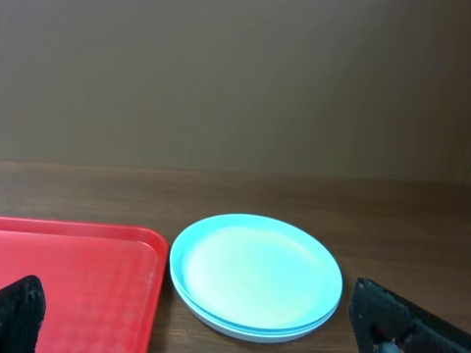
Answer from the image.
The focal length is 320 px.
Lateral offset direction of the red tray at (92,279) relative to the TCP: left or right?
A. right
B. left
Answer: B.
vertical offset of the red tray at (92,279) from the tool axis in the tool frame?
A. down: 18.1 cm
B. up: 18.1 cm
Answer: A.
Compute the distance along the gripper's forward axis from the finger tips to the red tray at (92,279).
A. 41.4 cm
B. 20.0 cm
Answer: B.
